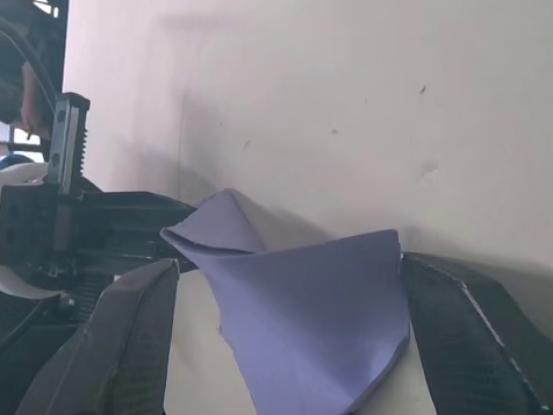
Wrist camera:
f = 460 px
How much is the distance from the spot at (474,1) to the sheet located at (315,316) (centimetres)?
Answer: Approx. 7.7 centimetres
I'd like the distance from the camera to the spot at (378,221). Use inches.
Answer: Approx. 4.6 inches
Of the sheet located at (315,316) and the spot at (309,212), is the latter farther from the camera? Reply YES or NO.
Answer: YES
